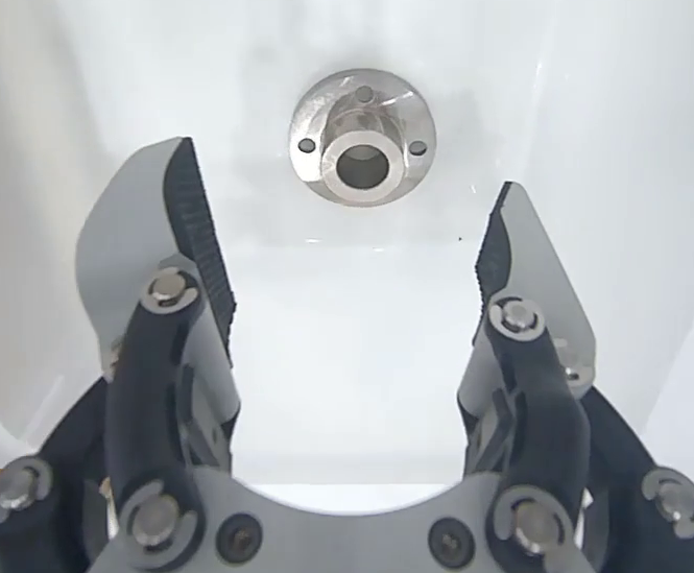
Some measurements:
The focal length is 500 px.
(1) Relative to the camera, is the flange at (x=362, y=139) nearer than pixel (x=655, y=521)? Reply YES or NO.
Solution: NO
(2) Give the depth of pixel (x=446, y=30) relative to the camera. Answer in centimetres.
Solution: 16.1 cm
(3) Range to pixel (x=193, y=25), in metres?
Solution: 0.160 m
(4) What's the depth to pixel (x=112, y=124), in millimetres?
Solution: 187 mm
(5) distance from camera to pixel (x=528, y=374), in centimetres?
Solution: 8.2 cm
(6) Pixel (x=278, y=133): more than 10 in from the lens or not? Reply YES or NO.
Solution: NO
